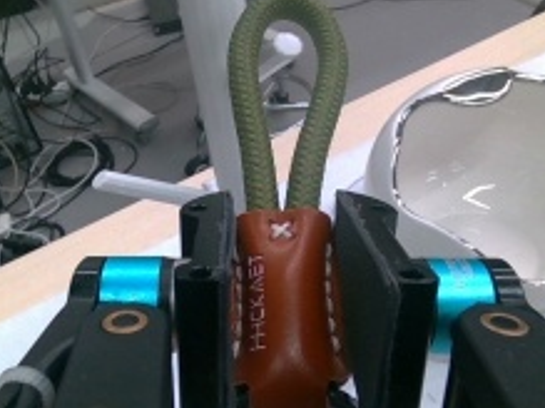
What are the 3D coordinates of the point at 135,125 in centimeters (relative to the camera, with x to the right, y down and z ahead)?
(-37.9, -21.5, 148.0)

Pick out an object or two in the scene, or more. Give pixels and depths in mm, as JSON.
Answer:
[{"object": "key fob", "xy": [282, 297], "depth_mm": 96}]

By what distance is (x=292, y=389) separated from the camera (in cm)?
9.0

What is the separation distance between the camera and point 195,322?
78mm

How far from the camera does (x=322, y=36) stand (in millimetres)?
129

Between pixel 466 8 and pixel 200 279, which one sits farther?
pixel 466 8

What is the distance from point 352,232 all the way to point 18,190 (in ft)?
4.96

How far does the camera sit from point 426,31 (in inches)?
72.52

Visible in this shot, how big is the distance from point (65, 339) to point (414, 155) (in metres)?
0.27

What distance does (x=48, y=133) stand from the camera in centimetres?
160.1

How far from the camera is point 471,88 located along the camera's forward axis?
0.947 feet

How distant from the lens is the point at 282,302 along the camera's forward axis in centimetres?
9.5

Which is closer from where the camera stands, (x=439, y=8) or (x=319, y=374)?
(x=319, y=374)

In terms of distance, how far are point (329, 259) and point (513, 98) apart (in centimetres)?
24.9

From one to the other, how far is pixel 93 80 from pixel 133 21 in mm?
539

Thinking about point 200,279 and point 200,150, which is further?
point 200,150

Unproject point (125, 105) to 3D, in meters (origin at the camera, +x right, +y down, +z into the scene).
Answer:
(-0.424, -0.282, 1.547)

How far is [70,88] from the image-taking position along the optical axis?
1716 mm
